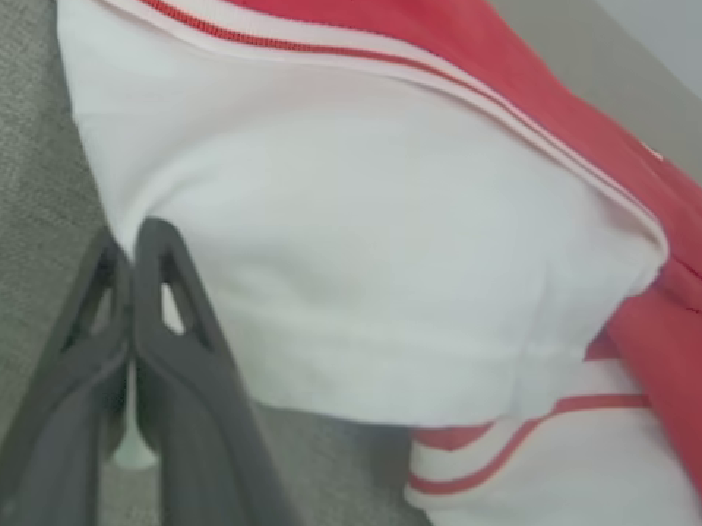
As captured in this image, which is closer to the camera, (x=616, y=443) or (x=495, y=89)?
(x=495, y=89)

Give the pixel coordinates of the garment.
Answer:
[357, 221]

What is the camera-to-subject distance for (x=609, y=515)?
21.6cm

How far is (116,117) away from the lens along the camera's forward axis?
141 millimetres

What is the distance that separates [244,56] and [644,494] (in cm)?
16.4

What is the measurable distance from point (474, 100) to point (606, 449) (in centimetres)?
10.7

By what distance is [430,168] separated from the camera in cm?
16.5

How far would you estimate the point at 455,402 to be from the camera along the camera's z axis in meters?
0.159

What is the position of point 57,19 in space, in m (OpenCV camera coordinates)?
(-0.063, -0.055, 0.145)

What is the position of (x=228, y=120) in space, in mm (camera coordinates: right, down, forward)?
(-25, -30, 147)

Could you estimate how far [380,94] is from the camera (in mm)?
171

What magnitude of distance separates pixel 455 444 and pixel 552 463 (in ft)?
0.139

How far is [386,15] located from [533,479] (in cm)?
12.3

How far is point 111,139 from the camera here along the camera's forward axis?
13.6cm

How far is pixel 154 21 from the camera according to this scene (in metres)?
0.155

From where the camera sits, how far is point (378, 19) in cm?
18.0
